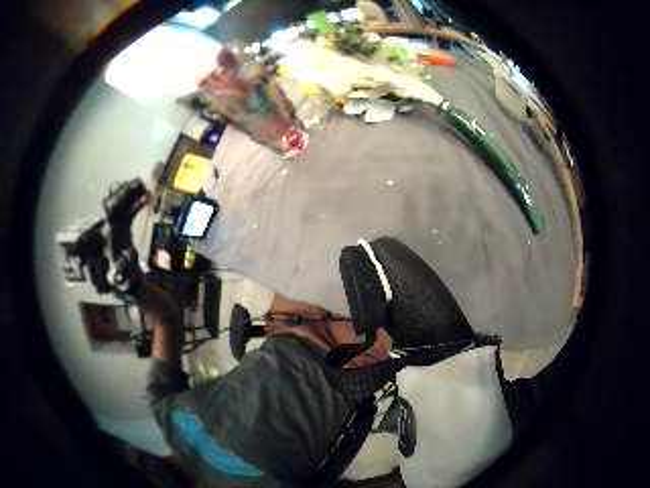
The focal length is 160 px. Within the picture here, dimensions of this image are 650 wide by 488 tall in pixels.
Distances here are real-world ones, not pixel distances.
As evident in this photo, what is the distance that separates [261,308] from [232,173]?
4.378 feet

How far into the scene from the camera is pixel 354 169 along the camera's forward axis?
0.22 m

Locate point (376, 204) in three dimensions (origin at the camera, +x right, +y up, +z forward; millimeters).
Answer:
(86, 69, 199)

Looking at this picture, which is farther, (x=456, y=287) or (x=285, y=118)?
(x=285, y=118)

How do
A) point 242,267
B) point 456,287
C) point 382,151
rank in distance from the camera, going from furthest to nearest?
point 242,267, point 382,151, point 456,287

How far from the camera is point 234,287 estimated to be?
5.514 feet

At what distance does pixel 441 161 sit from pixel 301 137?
249mm

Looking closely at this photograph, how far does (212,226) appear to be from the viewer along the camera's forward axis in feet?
1.49

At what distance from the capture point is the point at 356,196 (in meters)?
0.22

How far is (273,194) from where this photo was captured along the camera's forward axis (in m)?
0.31

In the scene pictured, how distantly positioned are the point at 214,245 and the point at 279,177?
11.56 inches

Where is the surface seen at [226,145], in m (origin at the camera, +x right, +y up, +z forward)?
(-0.354, 0.441, 0.495)

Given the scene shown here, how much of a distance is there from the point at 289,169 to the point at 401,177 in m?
0.22

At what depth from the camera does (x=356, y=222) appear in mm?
211

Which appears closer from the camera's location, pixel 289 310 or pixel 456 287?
pixel 456 287

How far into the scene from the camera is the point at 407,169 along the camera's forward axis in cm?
18.0

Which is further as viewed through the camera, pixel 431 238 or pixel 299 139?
pixel 299 139

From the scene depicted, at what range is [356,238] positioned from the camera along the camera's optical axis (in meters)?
0.21

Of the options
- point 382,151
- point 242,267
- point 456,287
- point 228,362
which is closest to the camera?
point 456,287

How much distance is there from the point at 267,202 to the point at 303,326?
33.1 cm

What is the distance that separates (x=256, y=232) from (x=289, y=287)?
146 millimetres

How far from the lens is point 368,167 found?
21.1 centimetres

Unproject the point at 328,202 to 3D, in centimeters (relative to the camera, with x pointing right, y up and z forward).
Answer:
(2.2, 8.3, 24.1)
